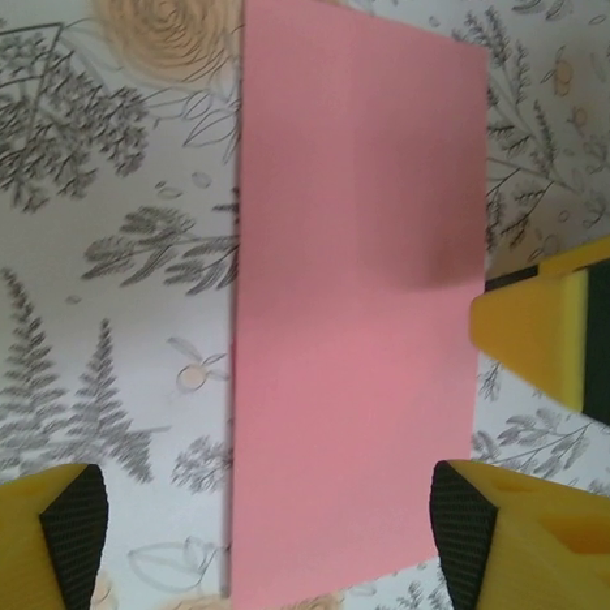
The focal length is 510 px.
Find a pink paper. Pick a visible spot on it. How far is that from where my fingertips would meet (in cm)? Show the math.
Where the fingertips would meet: pixel (268, 483), depth ≈ 9.4 cm
Pink paper: pixel (363, 170), depth ≈ 16.9 cm
Ahead = object depth - fingertip depth = 16.9 - 9.4 = 7.5 cm
Right of the fingertips ≈ 3.3 cm
Down from the fingertips ≈ -7.7 cm
Total distance = √(ahead² + right² + down²) = √(7.5² + 3.3² + (-7.7)²) = 11.2 cm
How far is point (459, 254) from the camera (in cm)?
19.0
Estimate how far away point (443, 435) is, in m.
0.196
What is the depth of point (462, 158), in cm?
18.6
